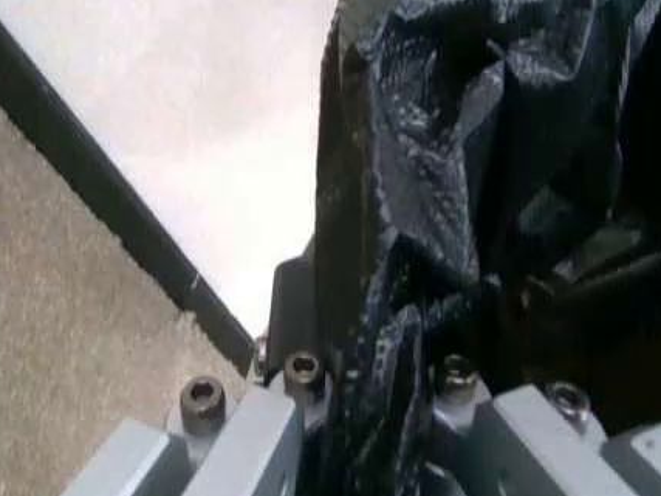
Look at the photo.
What's the additional depth of the spot at (110, 203) compared with the spot at (198, 20)?
Answer:
5.0 inches
If you measured straight from the spot at (198, 20) to the spot at (110, 203) with a ruler, what would you get?
Answer:
8.0 inches
Who's farther from the camera here, the spot at (234, 20) or the spot at (158, 298)?
Answer:
the spot at (158, 298)
